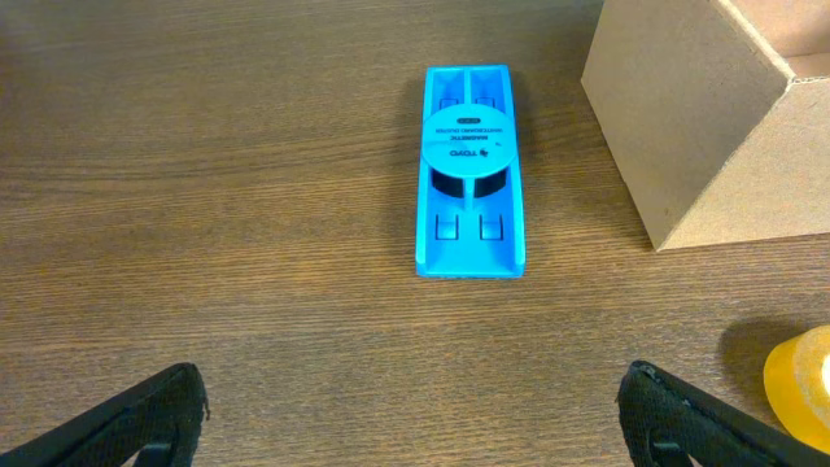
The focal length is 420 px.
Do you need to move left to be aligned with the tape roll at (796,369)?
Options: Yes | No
No
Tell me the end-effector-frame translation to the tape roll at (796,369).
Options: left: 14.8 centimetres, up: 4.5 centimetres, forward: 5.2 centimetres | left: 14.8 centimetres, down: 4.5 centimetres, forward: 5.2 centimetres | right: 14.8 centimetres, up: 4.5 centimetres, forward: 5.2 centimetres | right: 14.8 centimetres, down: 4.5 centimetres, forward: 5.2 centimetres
right: 14.8 centimetres, down: 4.5 centimetres, forward: 5.2 centimetres
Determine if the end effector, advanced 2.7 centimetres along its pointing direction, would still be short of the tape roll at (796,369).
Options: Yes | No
Yes
